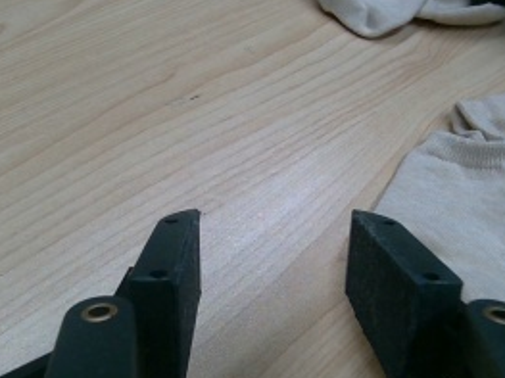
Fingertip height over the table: 4.0 centimeters.
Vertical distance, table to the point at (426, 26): 0.0 centimeters.
